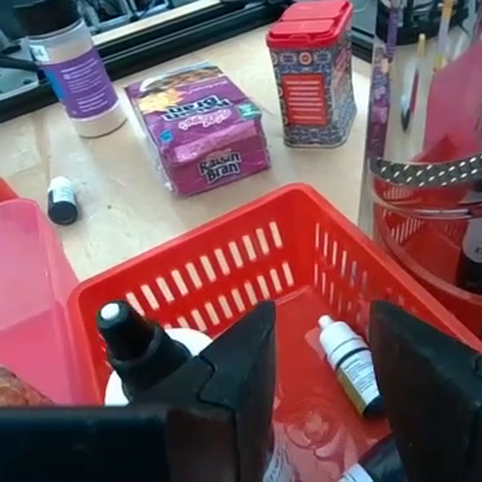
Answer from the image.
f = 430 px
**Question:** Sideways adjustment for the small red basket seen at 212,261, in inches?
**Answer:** 1.6 inches left to line up with the small red basket seen at 212,261.

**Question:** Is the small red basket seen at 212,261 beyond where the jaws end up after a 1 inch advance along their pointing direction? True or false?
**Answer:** true

